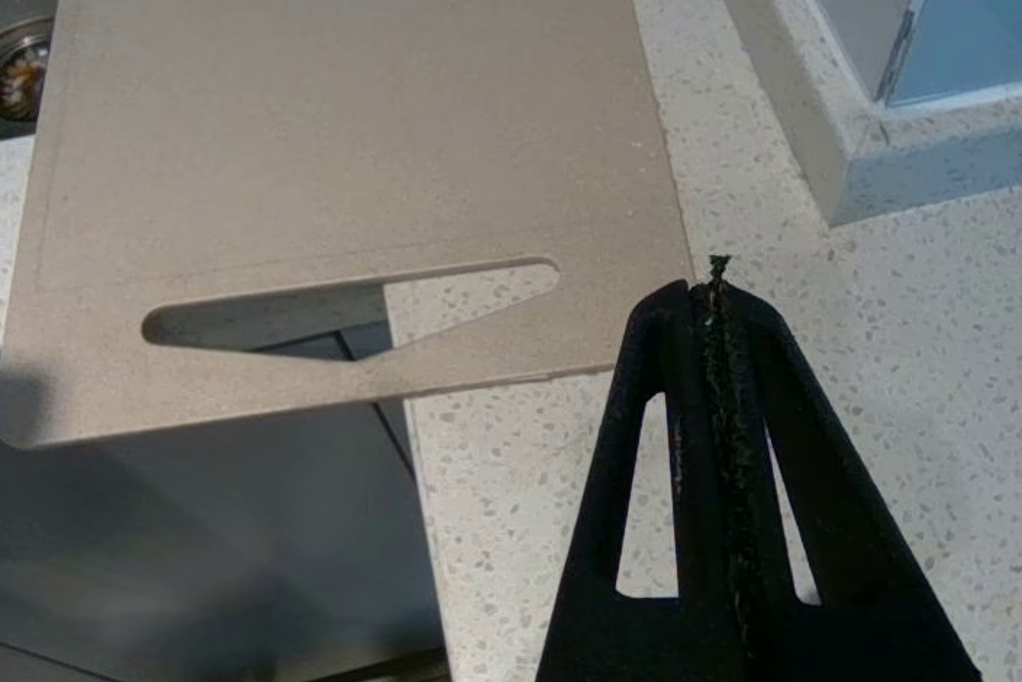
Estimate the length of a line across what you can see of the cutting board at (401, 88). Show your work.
True size: about 24.4 cm
Endpoints: (37, 138), (643, 56)
Apparent size = sqrt((643 - 37)^2 + (138 - 56)^2) = 612 px
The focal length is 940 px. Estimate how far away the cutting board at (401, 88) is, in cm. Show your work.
Distance = focal length * true size / apparent size = 940 * 24.4 / 612 = 37.5 cm
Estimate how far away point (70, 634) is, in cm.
64.4
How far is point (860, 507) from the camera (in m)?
0.093
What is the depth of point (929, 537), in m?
0.291
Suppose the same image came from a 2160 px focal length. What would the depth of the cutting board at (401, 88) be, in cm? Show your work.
Distance = focal length * true size / apparent size = 2160 * 24.4 / 612 = 86.1 cm
